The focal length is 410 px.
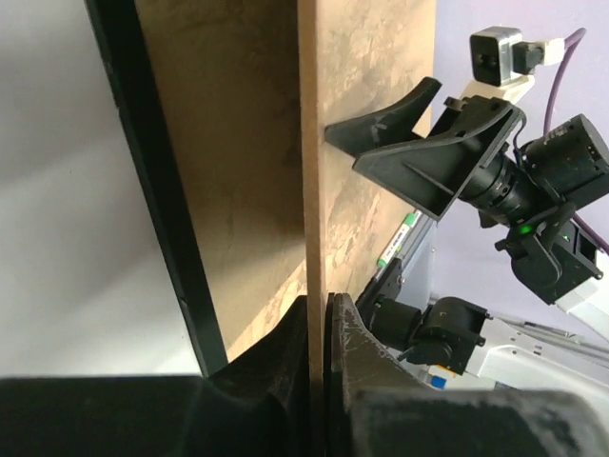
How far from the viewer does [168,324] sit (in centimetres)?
26.2

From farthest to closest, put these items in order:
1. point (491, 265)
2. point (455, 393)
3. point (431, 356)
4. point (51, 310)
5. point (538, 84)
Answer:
1. point (491, 265)
2. point (538, 84)
3. point (431, 356)
4. point (51, 310)
5. point (455, 393)

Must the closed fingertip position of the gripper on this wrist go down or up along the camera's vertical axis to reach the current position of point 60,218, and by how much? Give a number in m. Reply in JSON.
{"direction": "up", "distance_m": 0.031}

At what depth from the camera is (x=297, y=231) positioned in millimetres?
364

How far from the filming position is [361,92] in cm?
40.8

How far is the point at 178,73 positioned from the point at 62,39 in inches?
2.26

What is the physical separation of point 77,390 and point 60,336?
0.654 feet

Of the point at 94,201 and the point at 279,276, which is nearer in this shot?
the point at 94,201

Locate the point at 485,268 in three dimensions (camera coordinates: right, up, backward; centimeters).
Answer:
(35.6, -7.9, -76.9)

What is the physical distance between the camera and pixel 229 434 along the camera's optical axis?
0.04 m

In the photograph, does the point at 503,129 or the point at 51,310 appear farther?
the point at 503,129

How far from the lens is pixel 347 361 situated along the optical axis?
84 millimetres

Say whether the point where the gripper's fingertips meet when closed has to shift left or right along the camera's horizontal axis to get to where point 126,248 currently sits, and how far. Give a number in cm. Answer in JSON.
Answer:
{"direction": "left", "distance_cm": 10.1}

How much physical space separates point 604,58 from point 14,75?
0.60 metres

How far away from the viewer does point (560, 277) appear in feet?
1.18

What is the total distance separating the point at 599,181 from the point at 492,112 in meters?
0.13

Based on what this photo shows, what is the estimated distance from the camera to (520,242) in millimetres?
359

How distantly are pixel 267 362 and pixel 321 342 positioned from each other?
0.061 ft

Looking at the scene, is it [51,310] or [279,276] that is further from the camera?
[279,276]

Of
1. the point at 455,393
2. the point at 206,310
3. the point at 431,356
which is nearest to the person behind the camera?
the point at 455,393

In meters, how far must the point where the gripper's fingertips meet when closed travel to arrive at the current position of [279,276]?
0.21

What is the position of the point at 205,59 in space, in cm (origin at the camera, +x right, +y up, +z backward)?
(-5.5, 9.5, -23.6)

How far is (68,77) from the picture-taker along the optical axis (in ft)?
0.59

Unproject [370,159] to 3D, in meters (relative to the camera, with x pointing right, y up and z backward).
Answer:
(0.048, 0.049, -0.290)

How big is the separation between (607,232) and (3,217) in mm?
715

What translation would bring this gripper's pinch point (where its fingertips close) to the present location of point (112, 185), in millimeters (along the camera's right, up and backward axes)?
(-101, 48, -61)

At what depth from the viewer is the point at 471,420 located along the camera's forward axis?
0.100ft
